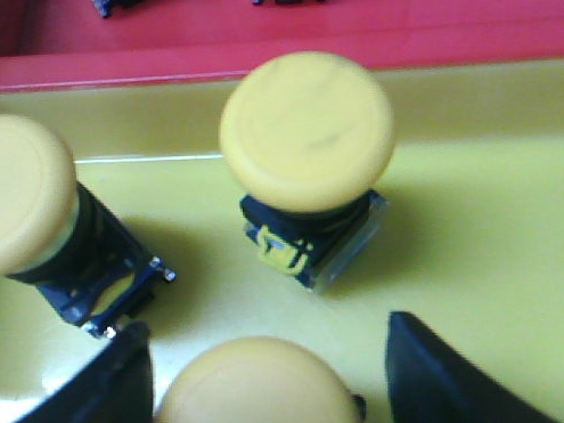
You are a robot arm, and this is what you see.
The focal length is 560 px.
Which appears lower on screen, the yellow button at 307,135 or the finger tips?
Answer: In the picture, the finger tips appear lower than the yellow button at 307,135.
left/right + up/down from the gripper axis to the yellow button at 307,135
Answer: Move the gripper 0.6 cm right and 4.3 cm up.
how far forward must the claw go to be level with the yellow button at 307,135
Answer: 1.9 cm forward.
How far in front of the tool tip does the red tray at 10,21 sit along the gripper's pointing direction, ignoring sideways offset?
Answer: 14.2 cm ahead.
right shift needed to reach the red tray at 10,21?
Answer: No.
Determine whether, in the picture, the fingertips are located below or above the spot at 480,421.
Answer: The fingertips appear above the spot at 480,421 in the picture.
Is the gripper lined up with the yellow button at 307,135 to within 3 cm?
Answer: No.
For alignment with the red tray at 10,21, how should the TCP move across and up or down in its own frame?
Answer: In the end effector's frame, pointing the fingers straight at the red tray at 10,21 calls for a shift of 10.7 cm left and 6.1 cm up.
